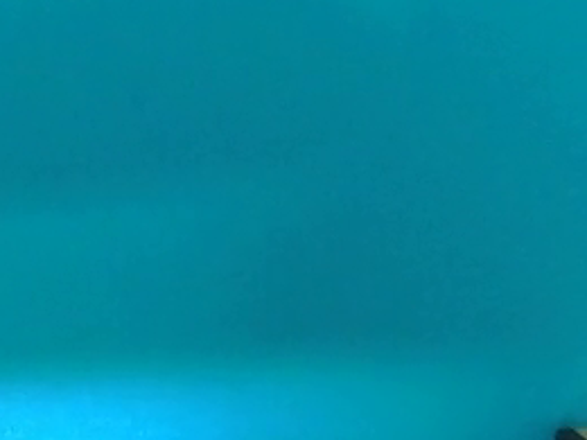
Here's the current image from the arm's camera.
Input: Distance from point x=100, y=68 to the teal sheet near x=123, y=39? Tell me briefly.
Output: They're about 3 millimeters apart.
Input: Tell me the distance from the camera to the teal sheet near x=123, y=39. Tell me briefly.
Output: I'd estimate 77 millimeters.
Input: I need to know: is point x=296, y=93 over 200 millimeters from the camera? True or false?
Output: false
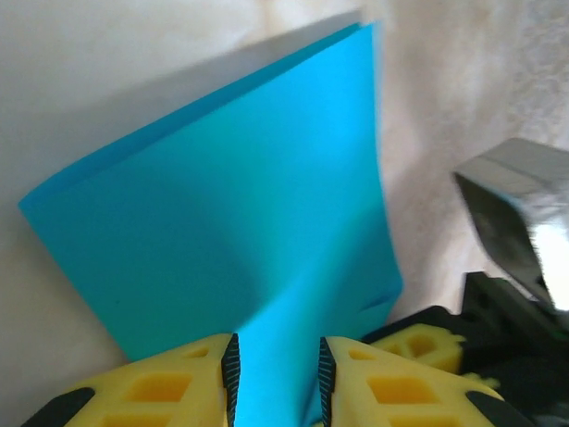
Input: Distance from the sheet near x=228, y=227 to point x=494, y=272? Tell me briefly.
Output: They're about 273 millimeters apart.
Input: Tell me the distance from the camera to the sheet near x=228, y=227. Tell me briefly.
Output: I'd estimate 88 millimeters.
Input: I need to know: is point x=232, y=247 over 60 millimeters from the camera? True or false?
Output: true
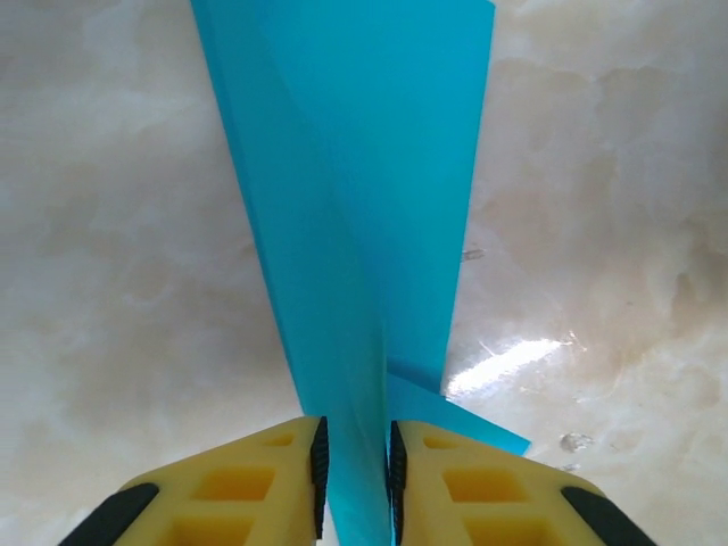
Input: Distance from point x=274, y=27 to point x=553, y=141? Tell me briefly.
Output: They're about 81 millimeters apart.
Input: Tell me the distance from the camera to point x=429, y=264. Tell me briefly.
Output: I'd estimate 126 millimeters.
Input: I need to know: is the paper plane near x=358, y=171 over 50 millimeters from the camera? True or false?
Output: true
